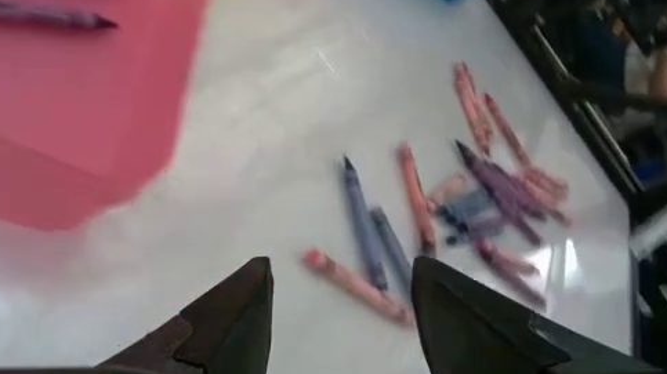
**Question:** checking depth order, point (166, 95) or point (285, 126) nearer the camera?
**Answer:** Point (166, 95).

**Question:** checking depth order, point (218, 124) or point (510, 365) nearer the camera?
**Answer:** Point (510, 365).

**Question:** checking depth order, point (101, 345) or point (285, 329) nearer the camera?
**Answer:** Point (101, 345).

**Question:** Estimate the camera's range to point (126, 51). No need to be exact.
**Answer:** 227 mm.

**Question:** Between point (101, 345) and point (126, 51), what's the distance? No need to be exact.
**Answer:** 147 mm.

